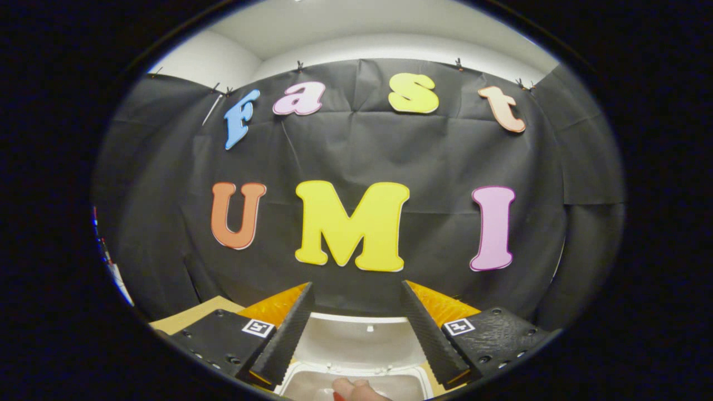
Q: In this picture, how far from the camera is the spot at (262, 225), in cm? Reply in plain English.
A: Estimated at 55.4 centimetres.
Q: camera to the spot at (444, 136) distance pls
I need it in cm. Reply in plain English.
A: Estimated at 49.8 centimetres.
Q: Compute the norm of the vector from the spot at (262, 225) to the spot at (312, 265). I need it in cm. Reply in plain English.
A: It comes to 23.7 centimetres.
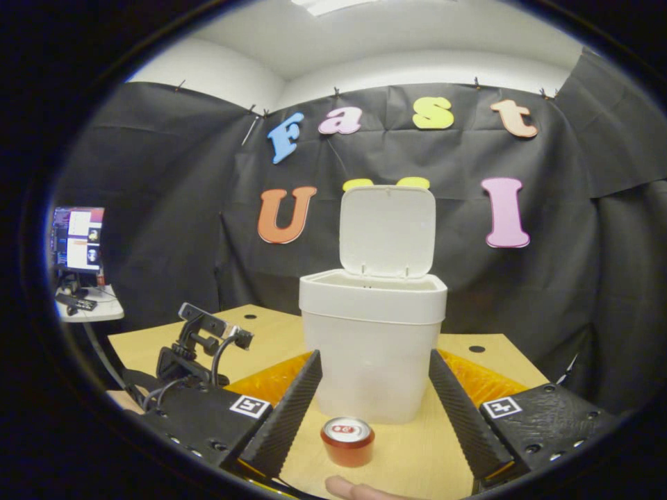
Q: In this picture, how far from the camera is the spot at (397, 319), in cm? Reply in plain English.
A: Estimated at 24.0 centimetres.
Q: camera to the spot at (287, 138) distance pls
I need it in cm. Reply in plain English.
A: Estimated at 107.2 centimetres.
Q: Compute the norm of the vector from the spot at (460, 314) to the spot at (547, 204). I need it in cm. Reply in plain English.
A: It comes to 58.8 centimetres.
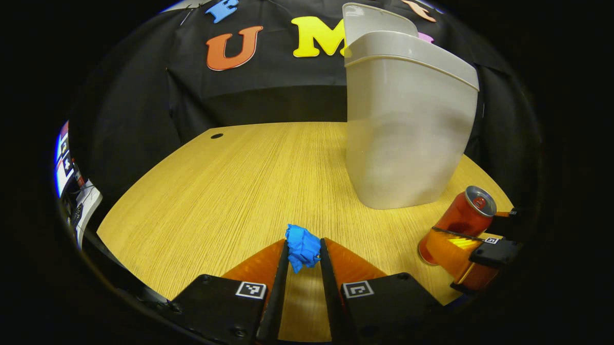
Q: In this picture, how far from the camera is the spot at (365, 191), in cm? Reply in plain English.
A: Estimated at 23.4 centimetres.
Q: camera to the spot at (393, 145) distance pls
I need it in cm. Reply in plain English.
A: Estimated at 16.7 centimetres.
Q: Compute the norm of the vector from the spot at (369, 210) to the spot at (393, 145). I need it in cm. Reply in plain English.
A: It comes to 13.6 centimetres.
